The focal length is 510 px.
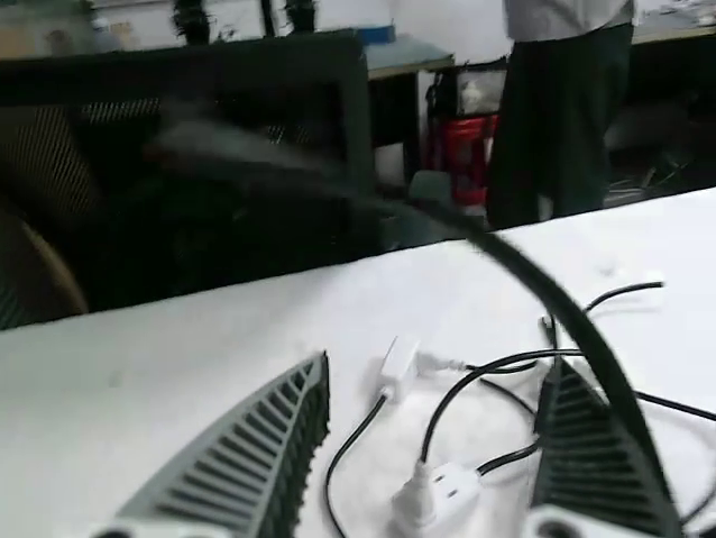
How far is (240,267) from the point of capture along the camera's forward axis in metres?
0.604

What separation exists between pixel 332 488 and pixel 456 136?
2.069 meters

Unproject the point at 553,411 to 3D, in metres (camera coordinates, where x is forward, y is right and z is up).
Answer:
(0.101, 0.039, -0.028)

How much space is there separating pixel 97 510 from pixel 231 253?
1.043 ft

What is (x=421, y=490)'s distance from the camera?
0.903ft

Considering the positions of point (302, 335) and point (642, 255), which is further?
point (642, 255)

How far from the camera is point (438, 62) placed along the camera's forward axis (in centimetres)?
193.9

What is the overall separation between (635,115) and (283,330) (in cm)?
242.4

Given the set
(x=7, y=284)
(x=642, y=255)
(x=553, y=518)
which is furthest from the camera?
(x=7, y=284)

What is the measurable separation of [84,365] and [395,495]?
0.323 metres

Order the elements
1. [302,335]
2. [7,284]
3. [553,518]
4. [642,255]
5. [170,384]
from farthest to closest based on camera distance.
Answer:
[7,284]
[642,255]
[302,335]
[170,384]
[553,518]

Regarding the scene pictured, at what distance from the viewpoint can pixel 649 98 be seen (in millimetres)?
2296

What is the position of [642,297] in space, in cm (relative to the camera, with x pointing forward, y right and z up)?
(47.3, 26.5, -2.6)

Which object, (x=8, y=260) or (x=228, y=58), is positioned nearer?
(x=228, y=58)

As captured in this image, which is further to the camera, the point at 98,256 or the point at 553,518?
the point at 98,256

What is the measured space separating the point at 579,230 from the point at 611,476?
0.562m

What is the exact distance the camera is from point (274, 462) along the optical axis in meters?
0.091

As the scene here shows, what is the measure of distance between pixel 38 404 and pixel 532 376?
0.407 m

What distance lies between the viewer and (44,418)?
1.353 feet

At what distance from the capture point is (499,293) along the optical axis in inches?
19.75

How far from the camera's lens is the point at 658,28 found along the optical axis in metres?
1.936

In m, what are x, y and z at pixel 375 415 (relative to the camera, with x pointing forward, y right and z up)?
(0.370, 0.013, -0.107)

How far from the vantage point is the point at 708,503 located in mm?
296
